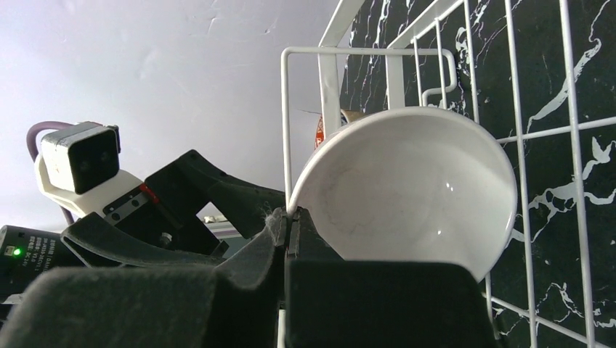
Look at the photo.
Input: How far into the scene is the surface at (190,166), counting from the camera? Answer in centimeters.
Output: Its depth is about 28.5 centimeters.
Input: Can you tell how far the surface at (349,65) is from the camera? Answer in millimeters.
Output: I'd say 492 millimeters.
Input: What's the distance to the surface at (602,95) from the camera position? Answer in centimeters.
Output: The depth is 15.1 centimeters.
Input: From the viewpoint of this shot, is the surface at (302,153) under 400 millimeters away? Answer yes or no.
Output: no
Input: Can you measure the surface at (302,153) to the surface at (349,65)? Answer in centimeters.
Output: I'd say 25.5 centimeters.
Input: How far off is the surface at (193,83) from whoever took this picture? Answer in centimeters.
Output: That's 53.2 centimeters.
